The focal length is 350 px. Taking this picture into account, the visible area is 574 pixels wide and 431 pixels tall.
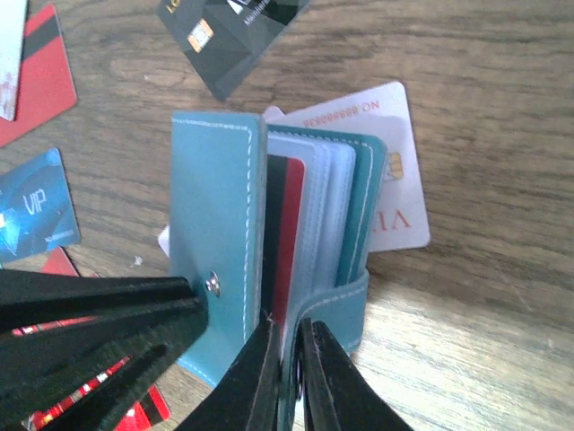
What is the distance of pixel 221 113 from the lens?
100 mm

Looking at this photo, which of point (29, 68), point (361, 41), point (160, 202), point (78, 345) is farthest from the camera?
point (29, 68)

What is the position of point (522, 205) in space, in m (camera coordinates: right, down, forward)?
(0.070, -0.003, 0.102)

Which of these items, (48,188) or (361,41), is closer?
(361,41)

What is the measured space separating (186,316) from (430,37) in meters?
0.118

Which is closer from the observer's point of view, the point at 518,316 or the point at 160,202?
the point at 518,316

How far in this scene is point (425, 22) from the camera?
0.108 meters

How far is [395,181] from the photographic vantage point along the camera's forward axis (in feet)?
0.381

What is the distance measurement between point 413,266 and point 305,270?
4.2 centimetres

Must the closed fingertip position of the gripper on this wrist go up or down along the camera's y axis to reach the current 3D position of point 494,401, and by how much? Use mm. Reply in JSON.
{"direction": "down", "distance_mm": 25}

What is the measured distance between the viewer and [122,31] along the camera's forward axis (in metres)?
0.162

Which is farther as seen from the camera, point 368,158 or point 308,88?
point 308,88

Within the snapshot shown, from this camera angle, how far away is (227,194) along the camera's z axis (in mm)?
101

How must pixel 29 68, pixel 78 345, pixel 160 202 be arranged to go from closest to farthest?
pixel 78 345, pixel 160 202, pixel 29 68

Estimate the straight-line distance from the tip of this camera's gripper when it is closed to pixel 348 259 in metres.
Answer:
0.030

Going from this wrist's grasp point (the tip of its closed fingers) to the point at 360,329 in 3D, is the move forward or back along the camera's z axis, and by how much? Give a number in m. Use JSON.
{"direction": "forward", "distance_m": 0.020}

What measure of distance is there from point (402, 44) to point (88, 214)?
0.171 meters

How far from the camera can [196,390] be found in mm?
167

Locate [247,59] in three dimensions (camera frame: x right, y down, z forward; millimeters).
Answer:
(-14, -60, 135)

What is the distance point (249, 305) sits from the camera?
0.333 ft

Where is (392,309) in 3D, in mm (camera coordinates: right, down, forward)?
(37, 33, 122)

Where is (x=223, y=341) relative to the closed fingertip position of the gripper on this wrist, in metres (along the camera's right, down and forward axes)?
(-0.022, 0.006, 0.018)

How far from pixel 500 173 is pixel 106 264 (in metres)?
0.183

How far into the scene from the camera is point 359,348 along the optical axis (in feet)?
0.422

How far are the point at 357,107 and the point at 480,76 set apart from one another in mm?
37

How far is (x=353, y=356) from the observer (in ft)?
0.426

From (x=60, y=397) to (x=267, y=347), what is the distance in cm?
5.8
